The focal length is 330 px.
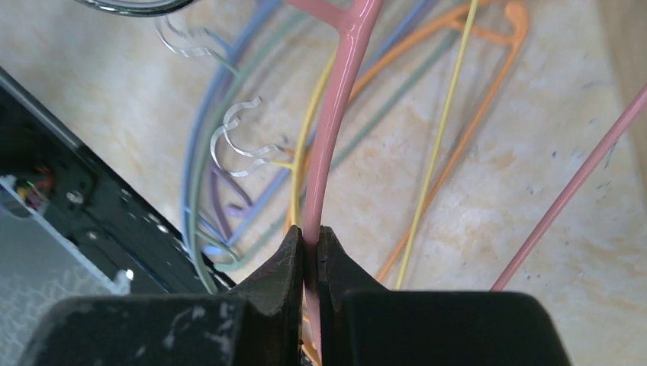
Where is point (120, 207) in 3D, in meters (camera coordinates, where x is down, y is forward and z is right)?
(0.027, 0.390, -0.242)

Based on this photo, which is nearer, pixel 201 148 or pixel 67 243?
pixel 201 148

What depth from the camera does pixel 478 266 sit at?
298mm

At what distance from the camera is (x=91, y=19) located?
35.4cm

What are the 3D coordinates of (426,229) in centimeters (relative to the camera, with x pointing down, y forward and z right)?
(4.0, 30.4, 9.4)

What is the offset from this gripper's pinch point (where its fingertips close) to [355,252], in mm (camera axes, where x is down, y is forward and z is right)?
(45, 177, 36)

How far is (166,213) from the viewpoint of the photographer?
14.81 inches

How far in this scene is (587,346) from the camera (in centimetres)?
28.7

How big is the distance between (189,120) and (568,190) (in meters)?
0.358

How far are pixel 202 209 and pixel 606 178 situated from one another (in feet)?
1.225

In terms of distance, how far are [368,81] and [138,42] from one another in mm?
248

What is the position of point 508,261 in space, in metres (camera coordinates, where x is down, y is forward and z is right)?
(0.067, 0.291, 0.164)

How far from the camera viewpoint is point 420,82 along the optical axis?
0.281 metres

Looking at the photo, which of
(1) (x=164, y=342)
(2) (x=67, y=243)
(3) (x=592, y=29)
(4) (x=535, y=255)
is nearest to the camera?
(1) (x=164, y=342)

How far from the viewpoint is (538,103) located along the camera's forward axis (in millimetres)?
262

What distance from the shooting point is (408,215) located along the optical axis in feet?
1.004

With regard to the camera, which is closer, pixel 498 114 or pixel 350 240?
pixel 498 114

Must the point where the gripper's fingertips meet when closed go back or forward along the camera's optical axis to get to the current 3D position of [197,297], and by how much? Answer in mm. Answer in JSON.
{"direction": "back", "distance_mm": 115}

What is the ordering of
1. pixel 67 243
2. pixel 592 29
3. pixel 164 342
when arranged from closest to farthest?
1. pixel 164 342
2. pixel 592 29
3. pixel 67 243

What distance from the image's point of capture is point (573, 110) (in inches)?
10.08

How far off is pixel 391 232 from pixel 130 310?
0.967 ft

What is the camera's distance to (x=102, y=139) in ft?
1.250

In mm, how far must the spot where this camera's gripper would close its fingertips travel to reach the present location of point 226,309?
117

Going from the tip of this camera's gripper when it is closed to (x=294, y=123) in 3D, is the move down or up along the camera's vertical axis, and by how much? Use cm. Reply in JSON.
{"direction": "up", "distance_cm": 8.0}

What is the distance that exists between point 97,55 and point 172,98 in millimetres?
106

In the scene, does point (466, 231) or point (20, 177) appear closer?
point (466, 231)

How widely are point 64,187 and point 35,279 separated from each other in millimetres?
157
